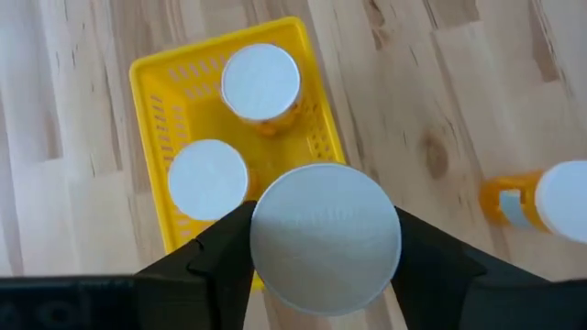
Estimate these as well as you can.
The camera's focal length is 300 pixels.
Q: What's the straight distance from the surface at (88,115) over to the surface at (24,237)?
A: approx. 4.3 in
Q: From the surface at (195,33), how far is the surface at (348,62)?
A: approx. 5.1 in
Q: Let me know whether the surface at (282,227) is farther from the camera than 7 in. (Y/N)
A: N
